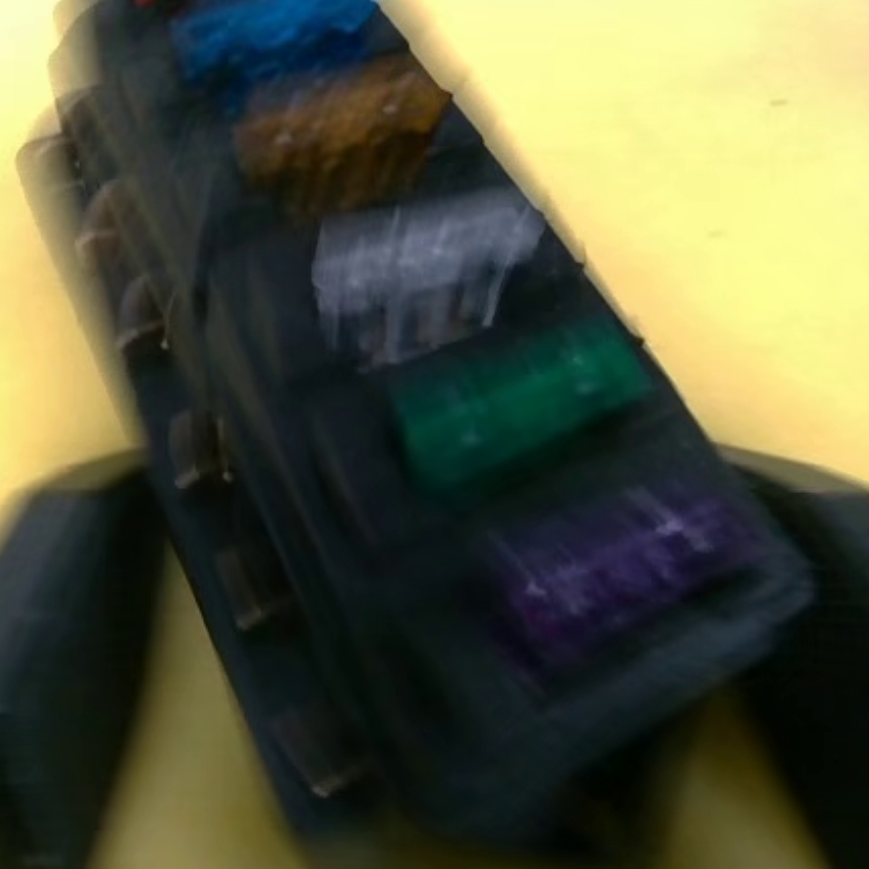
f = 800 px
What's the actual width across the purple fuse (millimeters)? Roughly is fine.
about 10 mm

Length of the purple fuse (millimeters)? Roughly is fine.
about 22 mm

